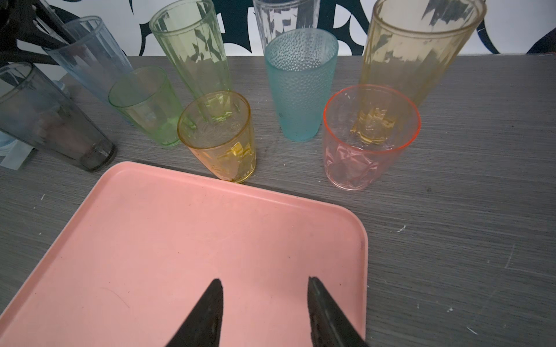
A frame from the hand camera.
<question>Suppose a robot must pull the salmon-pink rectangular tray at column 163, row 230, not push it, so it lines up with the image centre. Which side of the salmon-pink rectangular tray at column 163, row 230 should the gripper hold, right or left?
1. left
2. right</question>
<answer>2</answer>
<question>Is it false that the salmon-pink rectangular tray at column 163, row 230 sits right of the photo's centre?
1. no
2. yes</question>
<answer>2</answer>
